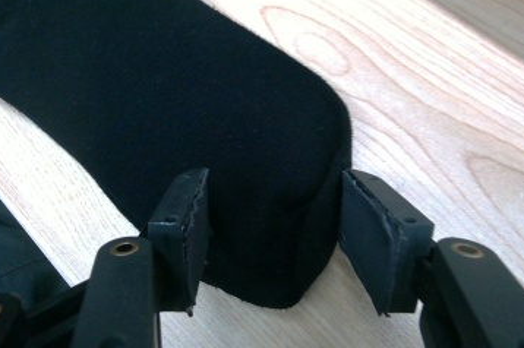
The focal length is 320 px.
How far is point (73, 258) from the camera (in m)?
0.120
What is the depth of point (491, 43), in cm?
11.9
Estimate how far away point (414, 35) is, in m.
0.123
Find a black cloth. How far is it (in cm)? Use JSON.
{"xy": [164, 95], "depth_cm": 11.3}
